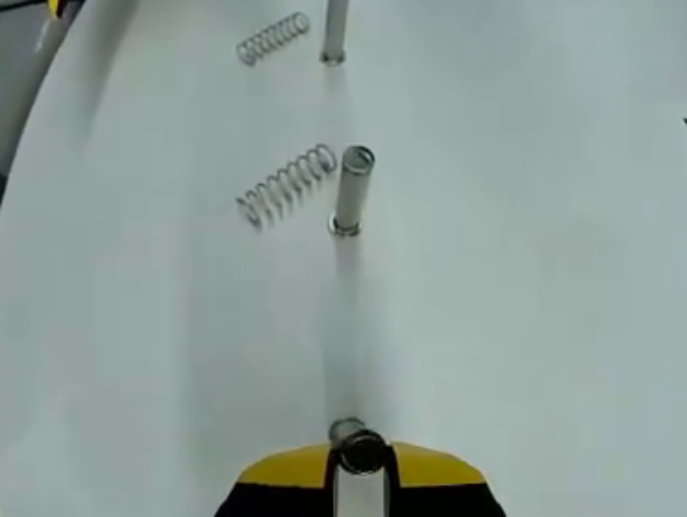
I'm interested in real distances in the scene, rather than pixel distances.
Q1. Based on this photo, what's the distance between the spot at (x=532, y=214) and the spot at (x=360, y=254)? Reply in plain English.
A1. 10.4 centimeters or so.

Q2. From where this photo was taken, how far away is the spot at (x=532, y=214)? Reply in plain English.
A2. Close to 20.5 centimeters.

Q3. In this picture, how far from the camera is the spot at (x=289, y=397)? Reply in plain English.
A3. Somewhere near 16.0 centimeters.

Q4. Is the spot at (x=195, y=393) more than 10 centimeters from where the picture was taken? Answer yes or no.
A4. yes

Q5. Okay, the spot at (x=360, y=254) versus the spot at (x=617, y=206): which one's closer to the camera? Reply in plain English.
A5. The spot at (x=360, y=254), I think.

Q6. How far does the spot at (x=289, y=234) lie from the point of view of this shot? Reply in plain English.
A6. That's 18.6 centimeters.

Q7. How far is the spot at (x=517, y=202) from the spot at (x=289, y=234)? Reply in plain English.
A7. It's about 12.7 centimeters.

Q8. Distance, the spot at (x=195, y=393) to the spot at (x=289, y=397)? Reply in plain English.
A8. I get 4.2 centimeters.

